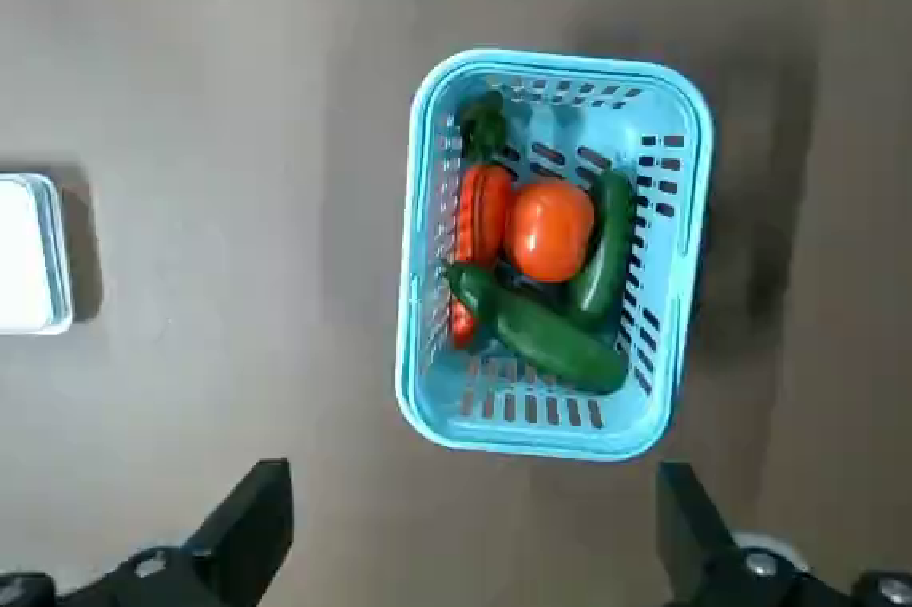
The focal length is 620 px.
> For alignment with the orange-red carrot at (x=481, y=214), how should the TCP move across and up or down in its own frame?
Left 2.0 cm; up 4.1 cm.
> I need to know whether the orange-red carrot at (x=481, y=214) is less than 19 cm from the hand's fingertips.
No.
